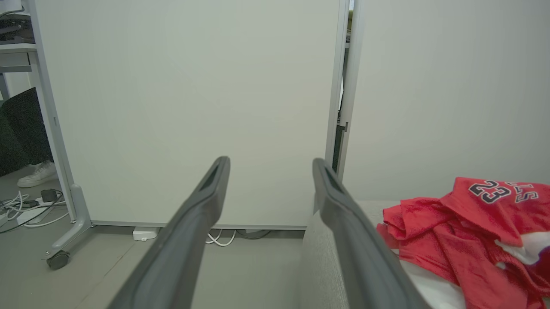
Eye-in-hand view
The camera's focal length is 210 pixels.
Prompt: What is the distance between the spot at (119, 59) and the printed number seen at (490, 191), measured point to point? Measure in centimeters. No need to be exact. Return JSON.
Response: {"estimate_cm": 94}

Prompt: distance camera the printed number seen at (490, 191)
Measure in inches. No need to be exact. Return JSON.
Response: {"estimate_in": 10}

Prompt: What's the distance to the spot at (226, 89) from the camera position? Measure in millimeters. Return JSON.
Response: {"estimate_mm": 692}

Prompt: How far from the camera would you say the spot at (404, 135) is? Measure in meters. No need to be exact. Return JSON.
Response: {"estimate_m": 0.73}

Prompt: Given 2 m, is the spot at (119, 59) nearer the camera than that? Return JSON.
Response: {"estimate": true}

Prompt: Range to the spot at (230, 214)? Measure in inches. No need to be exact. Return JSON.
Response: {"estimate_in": 33}

